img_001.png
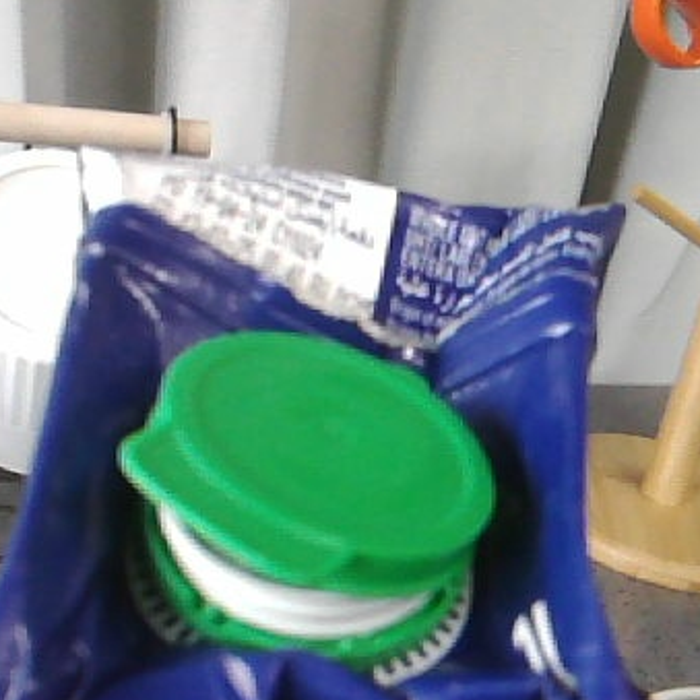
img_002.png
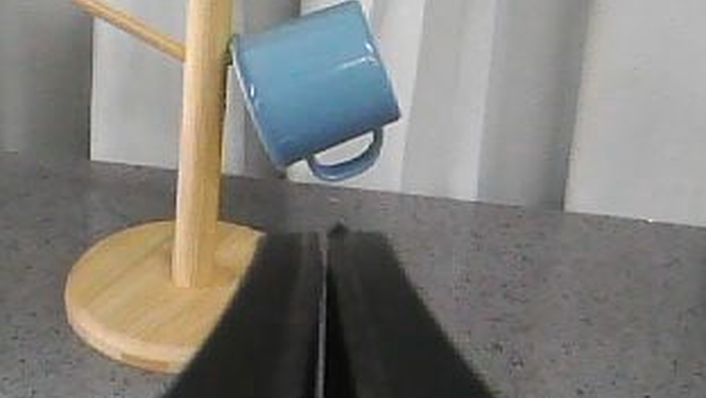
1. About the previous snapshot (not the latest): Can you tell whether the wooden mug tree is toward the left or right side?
right
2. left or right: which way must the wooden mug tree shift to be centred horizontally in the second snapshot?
right
